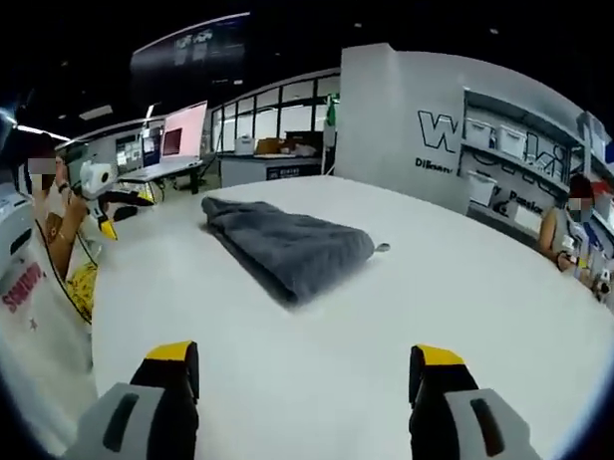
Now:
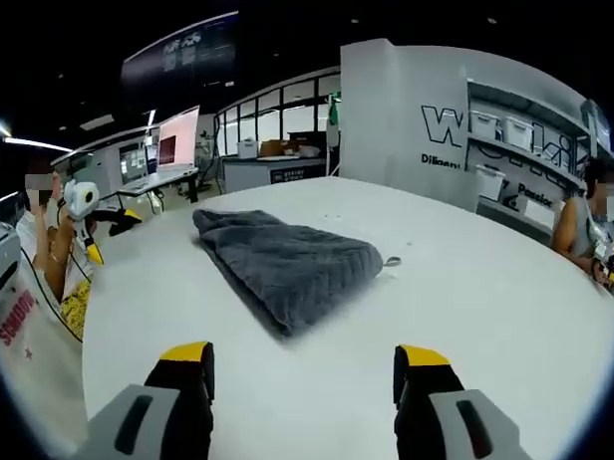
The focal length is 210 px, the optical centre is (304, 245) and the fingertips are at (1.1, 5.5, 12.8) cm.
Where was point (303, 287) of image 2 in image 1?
[307, 260]
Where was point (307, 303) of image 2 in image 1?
[311, 274]
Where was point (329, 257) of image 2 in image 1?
[328, 239]
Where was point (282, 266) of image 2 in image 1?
[287, 246]
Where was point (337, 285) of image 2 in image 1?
[336, 261]
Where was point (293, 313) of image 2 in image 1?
[299, 281]
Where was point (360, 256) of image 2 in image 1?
[354, 240]
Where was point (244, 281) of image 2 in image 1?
[254, 257]
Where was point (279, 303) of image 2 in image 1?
[287, 273]
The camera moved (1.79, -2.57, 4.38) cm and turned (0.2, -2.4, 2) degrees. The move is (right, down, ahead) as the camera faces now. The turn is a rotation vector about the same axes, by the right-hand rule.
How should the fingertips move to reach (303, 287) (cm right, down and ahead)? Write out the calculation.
In image 1: (307, 260)
Lens distortion: small
Corrected for the turn = (307, 260) rotated by (-0.2, 2.4, -2) degrees = (316, 260)
Shift in y = 260 − 287 = -27 px
Pixels from centre = 260 − 245 = 15 px
Depth = (focal length × move down − pixels from centre × move ahead) ÷ shift = (210 × (-2.57) − 15 × 4.38) ÷ (-27) = (-539.7 − 65.7) ÷ (-27) = -605.4 ÷ (-27) = 22.4 cm
Right of the camera = (x − centre x) × depth ÷ focal length = (303 − 304) × 22.4 ÷ 210 = -0.1 cm
Down from the camera = (y − centre y) × depth ÷ focal length = (287 − 245) × 22.4 ÷ 210 = 4.5 cm
From the fingertips = (right, down, depth) − fingertips = (-0.1, 4.5, 22.4) − (1.1, 5.5, 12.8) = (-1.2, -1.0, 9.6) cm
Would closing now pinch that exact spot? no
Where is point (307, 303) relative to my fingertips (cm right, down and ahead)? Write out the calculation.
In image 1: (311, 274)
Lens distortion: small
Corrected for the turn = (311, 274) rotated by (-0.2, 2.4, -2) degrees = (321, 274)
Shift in y = 274 − 303 = -29 px
Pixels from centre = 274 − 245 = 29 px
Depth = (focal length × move down − pixels from centre × move ahead) ÷ shift = (210 × (-2.57) − 29 × 4.38) ÷ (-29) = (-539.7 − 127.02) ÷ (-29) = -666.72 ÷ (-29) = 23.0 cm
Right of the camera ≈ 0.3 cm
Down from the camera ≈ 6.5 cm
From the fingertips = (right, down, depth) − fingertips = (0.3, 6.5, 23.0) − (1.1, 5.5, 12.8) = (-0.8, 1.0, 10.2) cm
Would closing now pinch that exact spot? no
